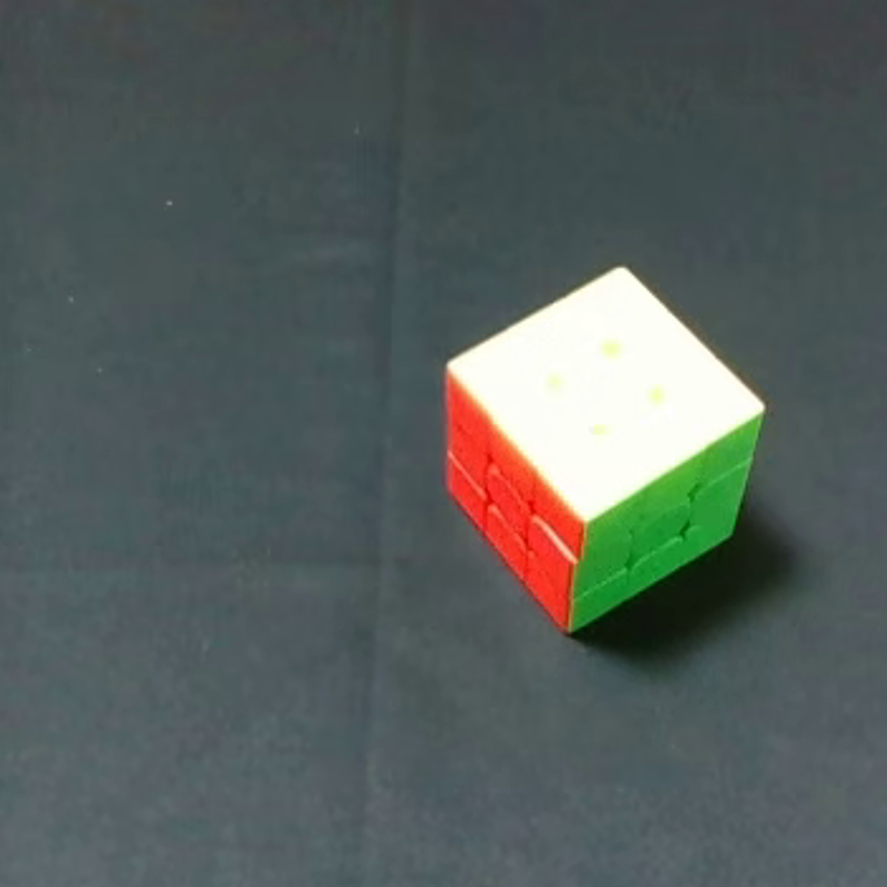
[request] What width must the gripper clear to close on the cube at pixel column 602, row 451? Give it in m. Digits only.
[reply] 0.077
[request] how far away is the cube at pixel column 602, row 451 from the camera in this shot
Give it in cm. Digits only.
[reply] 36.1
